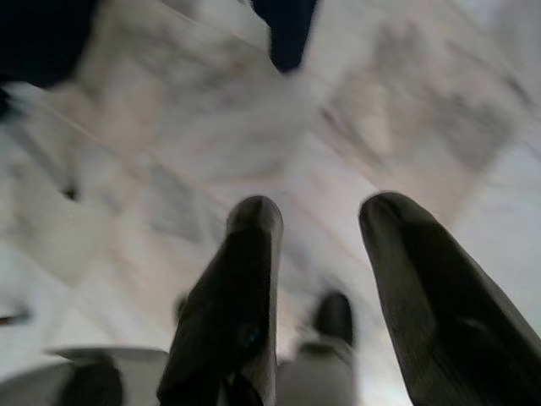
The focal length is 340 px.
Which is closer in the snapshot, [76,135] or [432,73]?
[432,73]

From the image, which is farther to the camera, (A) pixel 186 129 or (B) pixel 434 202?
(A) pixel 186 129

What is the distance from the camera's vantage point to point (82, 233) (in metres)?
0.792

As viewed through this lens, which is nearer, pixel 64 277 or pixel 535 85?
pixel 535 85

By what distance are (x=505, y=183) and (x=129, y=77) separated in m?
0.835

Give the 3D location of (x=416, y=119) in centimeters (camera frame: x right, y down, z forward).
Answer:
(26.6, -14.9, 61.8)

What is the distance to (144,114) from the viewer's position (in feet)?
2.673

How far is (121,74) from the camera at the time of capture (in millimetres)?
836

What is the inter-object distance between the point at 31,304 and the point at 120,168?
15.01 inches

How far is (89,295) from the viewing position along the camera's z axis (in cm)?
76.5

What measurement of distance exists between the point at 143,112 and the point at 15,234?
0.432 meters

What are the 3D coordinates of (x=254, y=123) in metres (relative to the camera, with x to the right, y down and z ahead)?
(-0.035, -0.165, 0.727)

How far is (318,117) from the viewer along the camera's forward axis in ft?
2.176

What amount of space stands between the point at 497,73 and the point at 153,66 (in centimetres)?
73.0

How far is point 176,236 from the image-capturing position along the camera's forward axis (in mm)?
720

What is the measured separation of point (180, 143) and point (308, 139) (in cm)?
30.6

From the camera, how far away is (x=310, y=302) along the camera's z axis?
24.40 inches

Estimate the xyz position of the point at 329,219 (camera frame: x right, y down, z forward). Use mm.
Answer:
(109, 34, 630)

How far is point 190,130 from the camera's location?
78.6 centimetres

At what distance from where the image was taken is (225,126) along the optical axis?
2.496 feet

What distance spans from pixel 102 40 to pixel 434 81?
2.562 feet
